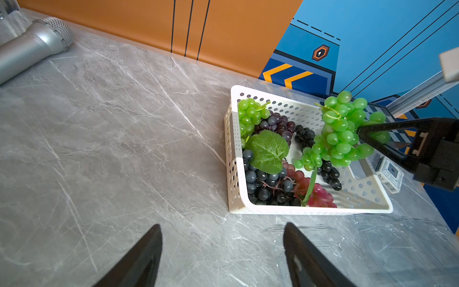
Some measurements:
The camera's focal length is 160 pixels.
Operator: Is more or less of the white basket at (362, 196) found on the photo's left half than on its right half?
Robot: less
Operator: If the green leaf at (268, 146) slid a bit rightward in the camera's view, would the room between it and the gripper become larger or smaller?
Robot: larger
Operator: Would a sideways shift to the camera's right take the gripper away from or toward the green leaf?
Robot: toward
